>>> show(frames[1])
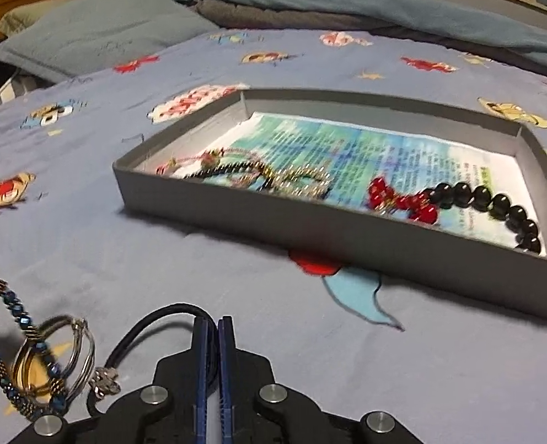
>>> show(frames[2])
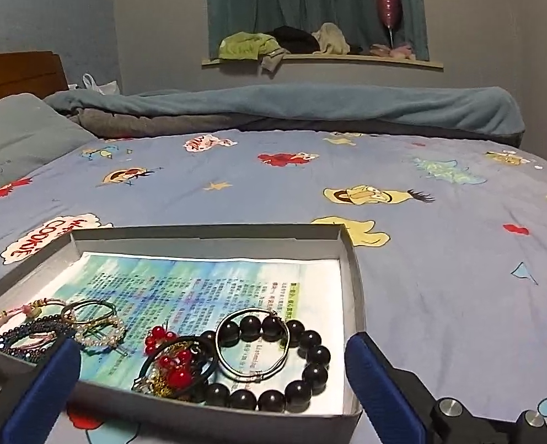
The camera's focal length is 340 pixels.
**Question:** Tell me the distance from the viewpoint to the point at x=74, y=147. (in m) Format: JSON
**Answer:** {"estimate_m": 1.004}

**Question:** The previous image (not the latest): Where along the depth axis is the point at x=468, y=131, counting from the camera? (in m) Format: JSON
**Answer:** {"estimate_m": 0.266}

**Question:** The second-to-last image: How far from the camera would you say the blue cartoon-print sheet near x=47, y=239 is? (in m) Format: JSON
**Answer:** {"estimate_m": 0.207}

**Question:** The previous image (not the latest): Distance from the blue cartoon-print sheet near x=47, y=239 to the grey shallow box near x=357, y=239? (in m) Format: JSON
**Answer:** {"estimate_m": 0.208}

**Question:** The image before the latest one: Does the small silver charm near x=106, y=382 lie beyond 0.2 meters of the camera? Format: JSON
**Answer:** {"estimate": false}

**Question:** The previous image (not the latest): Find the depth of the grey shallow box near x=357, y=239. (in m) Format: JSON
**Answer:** {"estimate_m": 0.157}

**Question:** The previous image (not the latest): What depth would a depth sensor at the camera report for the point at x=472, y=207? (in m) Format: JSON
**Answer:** {"estimate_m": 0.204}

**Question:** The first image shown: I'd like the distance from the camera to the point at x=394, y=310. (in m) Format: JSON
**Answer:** {"estimate_m": 0.141}

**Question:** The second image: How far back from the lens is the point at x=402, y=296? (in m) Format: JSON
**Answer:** {"estimate_m": 0.249}

